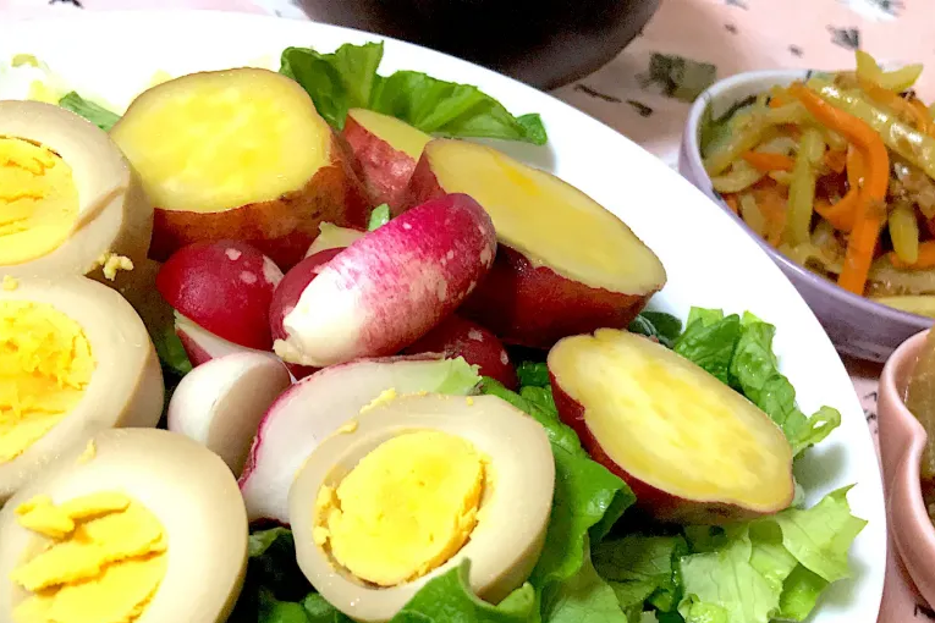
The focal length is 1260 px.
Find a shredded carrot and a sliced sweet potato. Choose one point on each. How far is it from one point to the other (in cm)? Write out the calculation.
Shredded carrot: at (868, 186), depth ~ 30.5 cm
Sliced sweet potato: at (542, 247), depth ~ 23.2 cm
Offset in the image plane ~ 8.8 cm
Depth offset = 30.5 - 23.2 = 7.3 cm
Total distance = sqrt(offset in the image plane**2 + depth offset**2) = sqrt(8.8**2 + 7.3**2) = 11.4 cm
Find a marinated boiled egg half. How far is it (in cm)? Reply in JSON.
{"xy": [110, 568], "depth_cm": 18.8}
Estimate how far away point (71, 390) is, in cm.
20.3
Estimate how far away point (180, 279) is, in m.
0.223
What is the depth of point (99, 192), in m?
0.218
